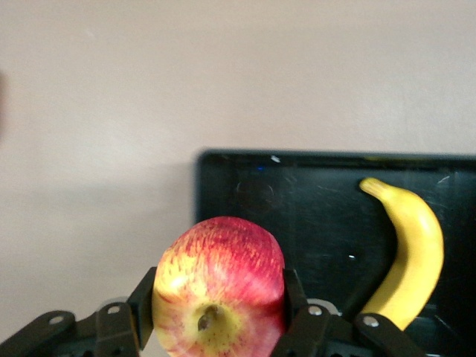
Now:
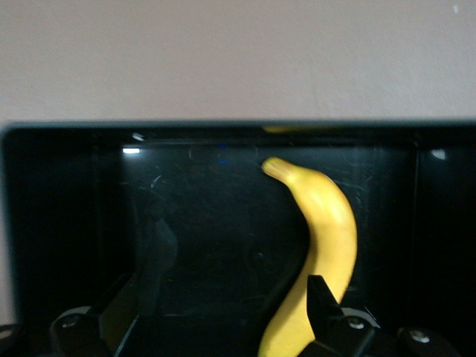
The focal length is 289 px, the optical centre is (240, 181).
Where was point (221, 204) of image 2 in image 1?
[322, 213]
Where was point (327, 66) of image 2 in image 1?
[419, 103]
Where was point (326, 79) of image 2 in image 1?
[417, 114]
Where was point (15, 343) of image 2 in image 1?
on the gripper
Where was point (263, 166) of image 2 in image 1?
[361, 184]
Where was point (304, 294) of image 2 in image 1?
[394, 294]
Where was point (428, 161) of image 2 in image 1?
out of view
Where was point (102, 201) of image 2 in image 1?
[226, 206]
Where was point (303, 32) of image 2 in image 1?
[399, 75]
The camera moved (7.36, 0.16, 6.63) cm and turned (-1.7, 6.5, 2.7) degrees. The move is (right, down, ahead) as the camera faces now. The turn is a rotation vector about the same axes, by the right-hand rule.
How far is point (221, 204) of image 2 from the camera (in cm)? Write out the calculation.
In image 1: (322, 213)
Lens distortion: small
Corrected for the turn = (322, 213) rotated by (1.7, -6.5, -2.7) degrees = (289, 201)
Disparity in x = 289 - 221 = 68 px
Pixels from centre = 289 - 240 = 49 px
Depth = (focal length × move right - pixels from centre × move ahead) / disparity = (289 × 7.36 - 49 × 6.63) / 68 = (2127.04 - 324.87) / 68 = 1802.17 / 68 = 26.5 cm
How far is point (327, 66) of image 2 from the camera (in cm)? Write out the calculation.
In image 1: (419, 103)
Lens distortion: small
Corrected for the turn = (419, 103) rotated by (1.7, -6.5, -2.7) degrees = (374, 91)
Disparity in x = 374 - 327 = 47 px
Pixels from centre = 374 - 240 = 134 px
Depth = (focal length × move right - pixels from centre × move ahead) / disparity = (289 × 7.36 - 134 × 6.63) / 47 = (2127.04 - 888.42) / 47 = 1238.62 / 47 = 26.4 cm
